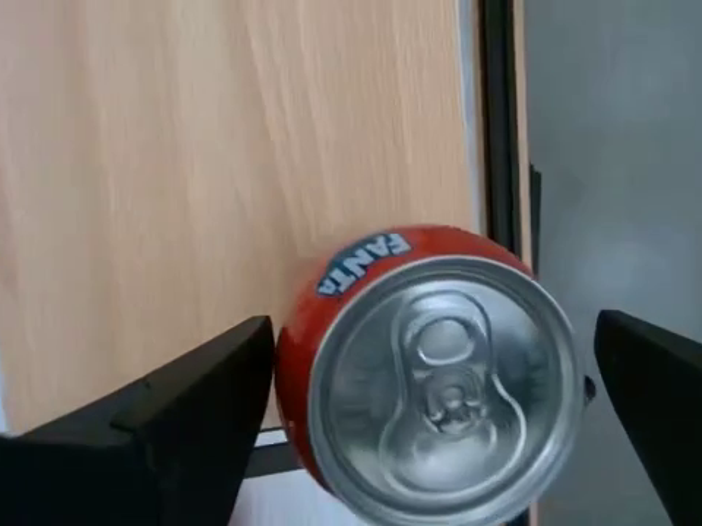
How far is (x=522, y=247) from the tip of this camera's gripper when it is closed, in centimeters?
27.6

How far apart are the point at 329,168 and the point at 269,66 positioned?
4.7cm

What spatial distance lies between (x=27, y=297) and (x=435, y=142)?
0.571ft

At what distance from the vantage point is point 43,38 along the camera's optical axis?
0.606 feet

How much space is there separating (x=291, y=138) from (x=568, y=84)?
1.25 metres

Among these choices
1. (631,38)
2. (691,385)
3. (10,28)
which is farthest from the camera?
(631,38)

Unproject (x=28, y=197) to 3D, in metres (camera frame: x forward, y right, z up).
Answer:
(0.188, -0.122, 0.025)

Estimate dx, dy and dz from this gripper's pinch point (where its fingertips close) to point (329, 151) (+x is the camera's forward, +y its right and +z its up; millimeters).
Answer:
(91, -28, 65)

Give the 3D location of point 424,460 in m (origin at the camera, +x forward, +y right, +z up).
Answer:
(0.087, 0.014, -0.037)

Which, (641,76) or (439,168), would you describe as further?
(641,76)

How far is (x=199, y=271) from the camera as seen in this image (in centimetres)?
19.6

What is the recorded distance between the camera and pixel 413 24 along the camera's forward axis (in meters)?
0.20

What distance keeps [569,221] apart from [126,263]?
1247 mm

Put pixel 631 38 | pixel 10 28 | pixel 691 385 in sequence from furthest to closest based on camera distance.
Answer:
pixel 631 38, pixel 10 28, pixel 691 385

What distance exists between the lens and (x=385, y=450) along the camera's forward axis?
0.09 metres

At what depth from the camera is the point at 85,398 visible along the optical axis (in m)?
0.20

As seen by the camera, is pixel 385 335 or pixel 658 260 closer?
pixel 385 335

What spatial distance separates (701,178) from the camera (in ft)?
4.15

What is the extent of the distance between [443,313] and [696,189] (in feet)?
5.06

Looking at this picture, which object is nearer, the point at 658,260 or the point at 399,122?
the point at 399,122

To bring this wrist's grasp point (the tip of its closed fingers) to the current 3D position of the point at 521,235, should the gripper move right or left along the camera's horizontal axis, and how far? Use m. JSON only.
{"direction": "right", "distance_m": 0.113}

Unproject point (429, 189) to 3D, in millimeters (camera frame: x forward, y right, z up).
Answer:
(205, 34, 32)

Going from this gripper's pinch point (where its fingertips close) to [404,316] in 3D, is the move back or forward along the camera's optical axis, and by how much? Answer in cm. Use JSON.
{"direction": "back", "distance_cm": 2.0}

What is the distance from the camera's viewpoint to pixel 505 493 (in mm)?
87

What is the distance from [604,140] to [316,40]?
4.169 feet

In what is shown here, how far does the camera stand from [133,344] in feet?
0.64

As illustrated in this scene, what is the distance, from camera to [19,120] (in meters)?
0.19
